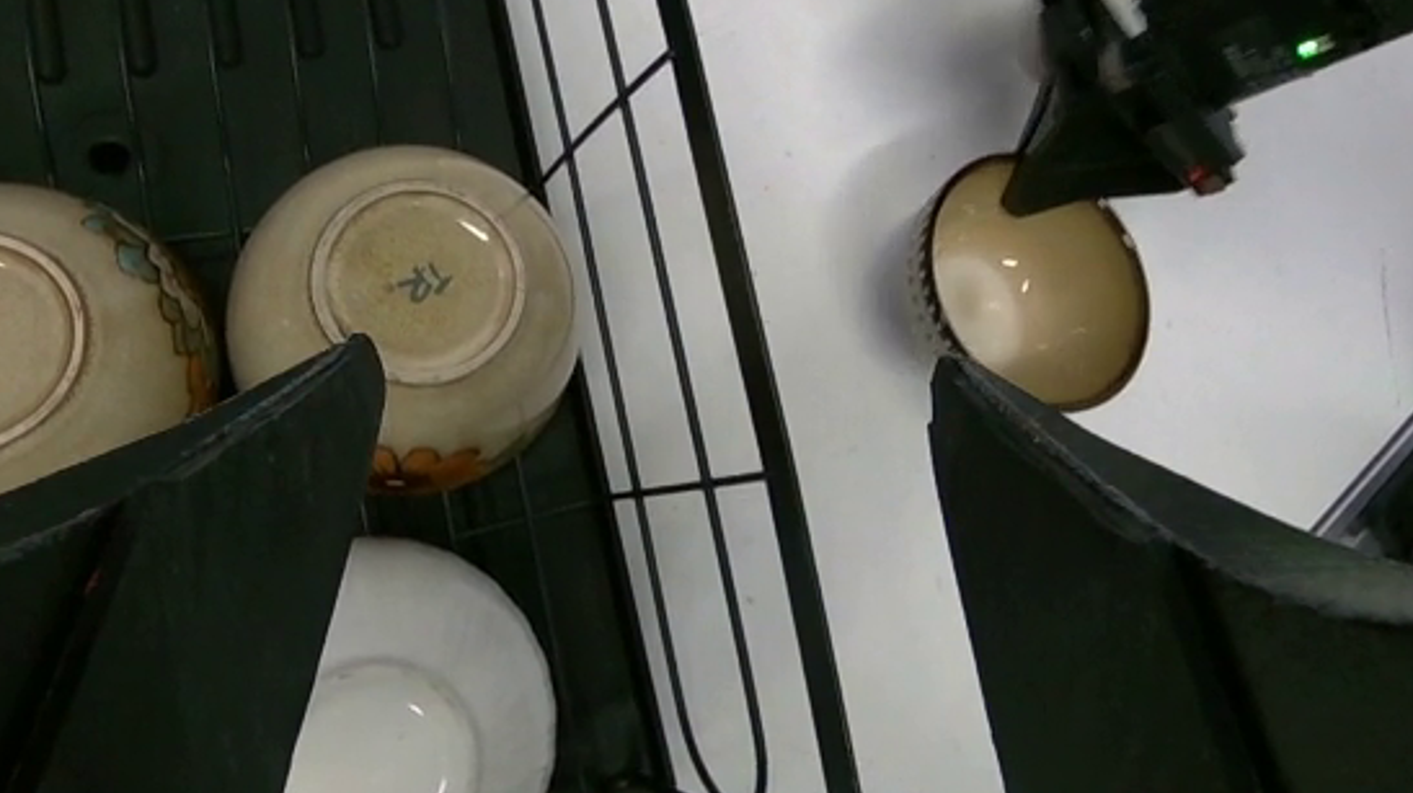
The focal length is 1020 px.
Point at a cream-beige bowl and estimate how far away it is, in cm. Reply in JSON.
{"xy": [406, 246], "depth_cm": 29.1}
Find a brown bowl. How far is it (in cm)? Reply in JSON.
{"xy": [1039, 298], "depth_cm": 45.9}
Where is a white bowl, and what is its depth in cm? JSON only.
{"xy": [424, 745], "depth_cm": 25.8}
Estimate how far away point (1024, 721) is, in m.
0.109
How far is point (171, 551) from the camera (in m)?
0.089
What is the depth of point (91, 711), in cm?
7.7
